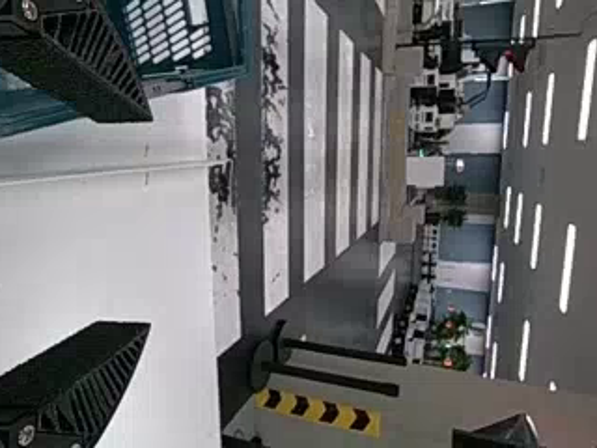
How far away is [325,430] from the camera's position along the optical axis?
2.46 metres

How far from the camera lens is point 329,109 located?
370.1cm

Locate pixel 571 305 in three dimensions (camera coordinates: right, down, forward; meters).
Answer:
(3.635, 1.082, 5.391)

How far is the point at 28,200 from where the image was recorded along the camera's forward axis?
374 mm

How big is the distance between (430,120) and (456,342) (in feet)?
18.48

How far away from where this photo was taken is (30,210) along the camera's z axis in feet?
1.23

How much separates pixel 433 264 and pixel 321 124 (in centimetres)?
1246.4

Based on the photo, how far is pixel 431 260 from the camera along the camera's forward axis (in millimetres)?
14864

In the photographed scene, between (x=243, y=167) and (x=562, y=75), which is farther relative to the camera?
(x=562, y=75)

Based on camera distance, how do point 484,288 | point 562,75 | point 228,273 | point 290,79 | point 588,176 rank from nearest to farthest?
point 228,273, point 290,79, point 588,176, point 562,75, point 484,288

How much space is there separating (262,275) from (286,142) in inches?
36.99

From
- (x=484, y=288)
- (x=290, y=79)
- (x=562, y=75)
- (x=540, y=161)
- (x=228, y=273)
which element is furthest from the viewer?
(x=484, y=288)

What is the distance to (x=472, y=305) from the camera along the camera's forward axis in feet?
46.76

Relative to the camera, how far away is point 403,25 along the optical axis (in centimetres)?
646.8

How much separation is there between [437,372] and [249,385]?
1.37 m

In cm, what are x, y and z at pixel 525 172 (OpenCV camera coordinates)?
(524.2, -119.0, 937.2)

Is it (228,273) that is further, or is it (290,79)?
(290,79)

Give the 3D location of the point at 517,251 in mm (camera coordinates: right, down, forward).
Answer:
(5249, 649, 9718)

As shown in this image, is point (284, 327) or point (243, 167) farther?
point (284, 327)

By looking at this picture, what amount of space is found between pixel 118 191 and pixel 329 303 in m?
3.77

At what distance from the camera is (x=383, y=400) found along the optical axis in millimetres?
2592

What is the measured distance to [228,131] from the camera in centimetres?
210.6

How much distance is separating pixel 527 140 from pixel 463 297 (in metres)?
6.75
